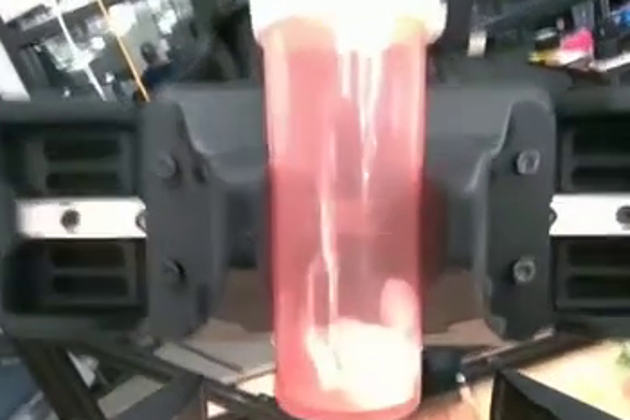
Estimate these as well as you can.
Q1. The bottle: how do the jaws need to move on all three axes to get there? Round it.
A1. 0 cm to the left, 5 cm up and 1 cm back

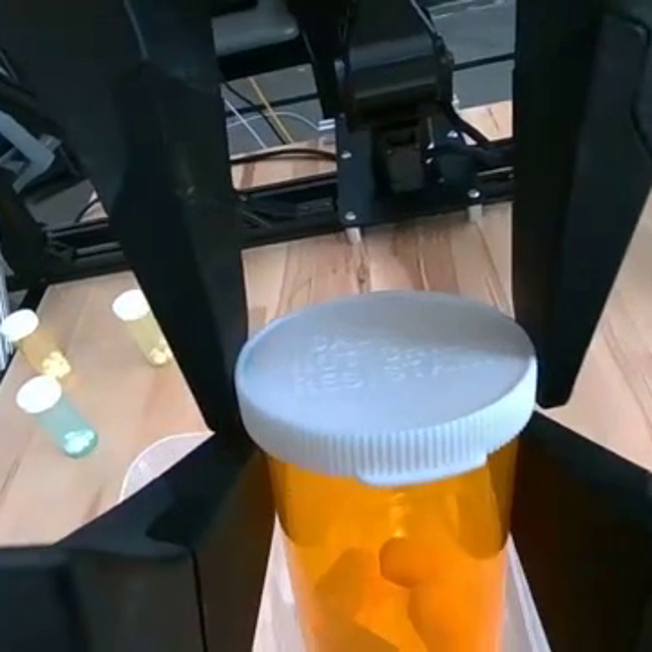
Q2. The orange medicine bottle at (388, 377): how do the jaws need to move on all three axes to get there? Round it.
A2. 0 cm to the left, 2 cm up and 2 cm back

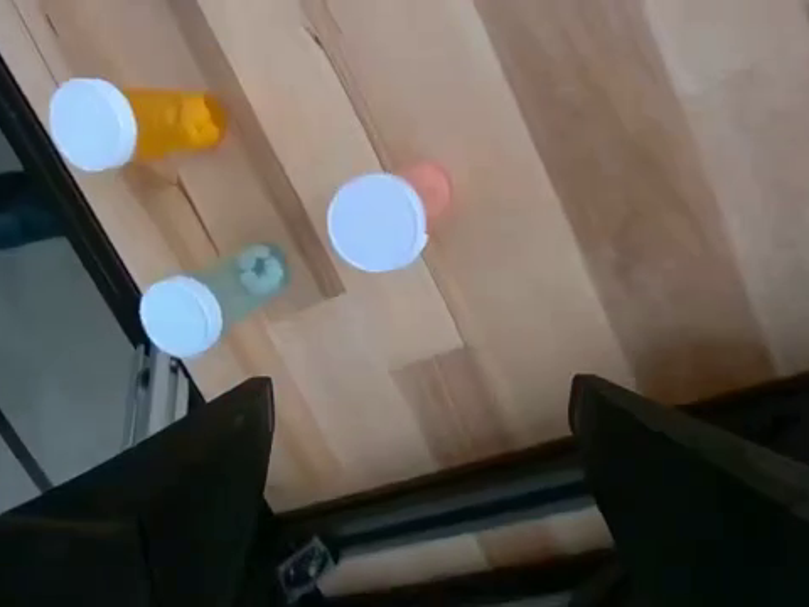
Q3. The orange white-capped medicine bottle at (117, 125): how do the jaws need to move on all three axes to get there? Round it.
A3. 9 cm to the left, 5 cm up and 7 cm forward

